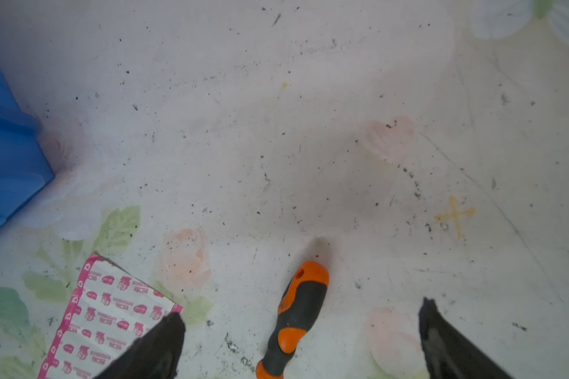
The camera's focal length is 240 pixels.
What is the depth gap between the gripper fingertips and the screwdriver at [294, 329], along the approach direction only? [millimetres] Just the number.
35
